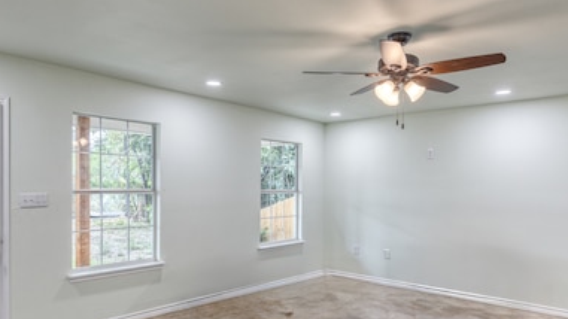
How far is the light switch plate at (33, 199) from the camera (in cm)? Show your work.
Edge pixels: (18, 200), (48, 200)
Physical size ≈ 25.4 cm
Size in pixels = 48 − 18 = 30 px
Focal length ≈ 410 px
Depth = focal length × physical size / size in pixels = 410 × 25.4 / 30 = 347.1 cm
